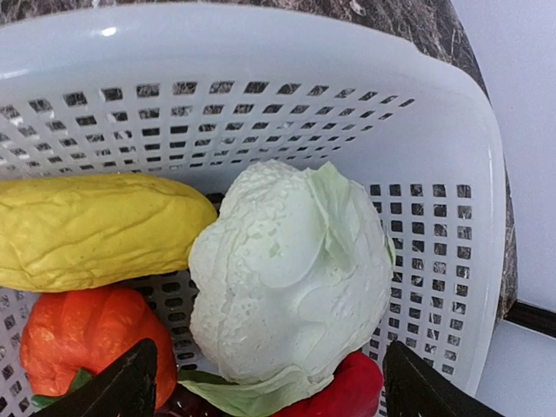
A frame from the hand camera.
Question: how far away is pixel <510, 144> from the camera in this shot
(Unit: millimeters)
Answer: Depth: 302 millimeters.

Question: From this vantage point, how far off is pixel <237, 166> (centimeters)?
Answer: It's 14.6 centimeters away.

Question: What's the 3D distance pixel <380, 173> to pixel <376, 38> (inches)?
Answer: I get 3.8 inches.

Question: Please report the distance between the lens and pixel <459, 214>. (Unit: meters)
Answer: Somewhere near 0.133 meters.

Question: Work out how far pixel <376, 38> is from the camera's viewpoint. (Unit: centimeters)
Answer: Approximately 7.9 centimeters.

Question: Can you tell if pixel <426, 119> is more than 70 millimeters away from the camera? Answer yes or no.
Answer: Yes.

